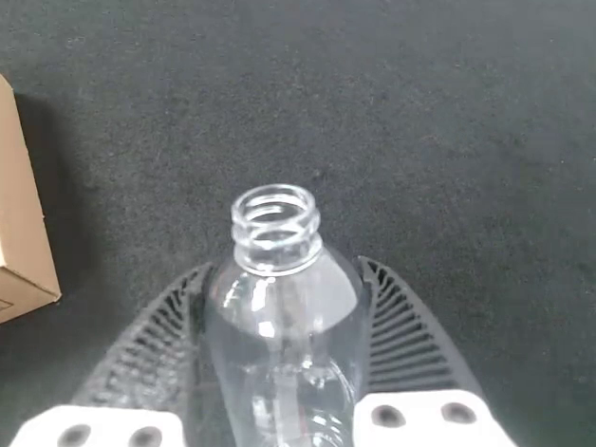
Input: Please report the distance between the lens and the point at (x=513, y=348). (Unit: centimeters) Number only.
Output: 21.2
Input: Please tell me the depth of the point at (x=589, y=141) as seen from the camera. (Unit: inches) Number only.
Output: 10.2
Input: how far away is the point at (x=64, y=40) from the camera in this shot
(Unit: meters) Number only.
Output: 0.308
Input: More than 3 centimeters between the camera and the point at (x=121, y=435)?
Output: Yes
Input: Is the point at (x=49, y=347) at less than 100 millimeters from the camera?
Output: No
